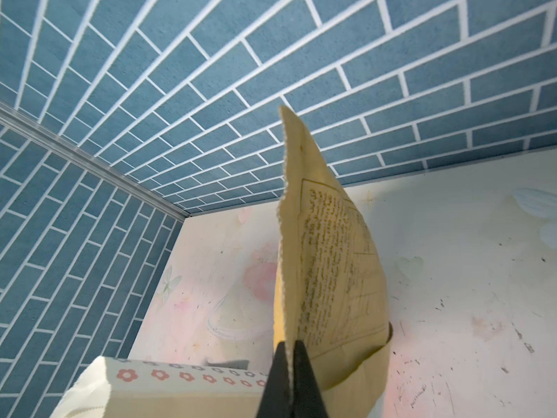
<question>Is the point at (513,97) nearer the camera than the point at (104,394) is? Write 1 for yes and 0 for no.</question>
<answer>0</answer>
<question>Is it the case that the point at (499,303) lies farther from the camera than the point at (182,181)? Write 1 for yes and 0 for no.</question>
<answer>0</answer>
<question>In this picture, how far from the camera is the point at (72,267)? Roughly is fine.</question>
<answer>65 cm.</answer>
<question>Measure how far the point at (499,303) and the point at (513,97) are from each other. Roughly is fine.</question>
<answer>I get 23 cm.</answer>
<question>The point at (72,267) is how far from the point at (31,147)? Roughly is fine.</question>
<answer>It's about 30 cm.</answer>
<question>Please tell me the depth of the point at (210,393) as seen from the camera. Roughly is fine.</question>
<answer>I'd say 20 cm.</answer>
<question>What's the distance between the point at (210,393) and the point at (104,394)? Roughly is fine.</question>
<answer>That's roughly 8 cm.</answer>
